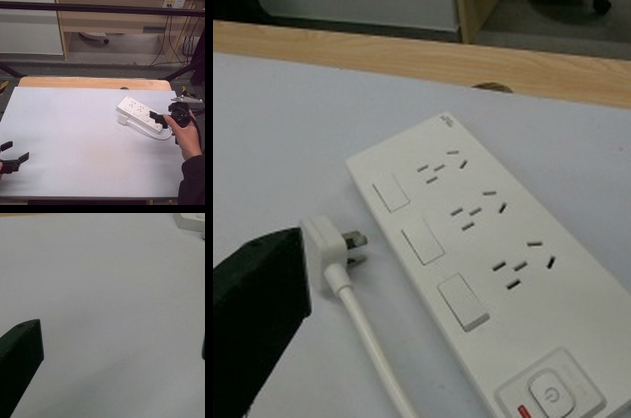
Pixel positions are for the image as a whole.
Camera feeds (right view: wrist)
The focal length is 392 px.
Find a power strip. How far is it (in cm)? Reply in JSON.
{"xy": [502, 260], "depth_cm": 20.7}
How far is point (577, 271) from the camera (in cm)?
19.8
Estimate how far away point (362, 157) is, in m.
0.271
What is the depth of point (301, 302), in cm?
8.7
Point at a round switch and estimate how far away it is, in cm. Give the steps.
Position in the image: (547, 393)
Opposite edges: (538, 404), (565, 386)
Size in pixels = sqrt((565 - 538)**2 + (404 - 386)**2) = 32 px
Physical size ~ 1.4 cm
Depth = focal length * physical size / size in pixels = 392 * 1.4 / 32 = 17.1 cm
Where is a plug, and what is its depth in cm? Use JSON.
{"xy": [326, 251], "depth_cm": 21.3}
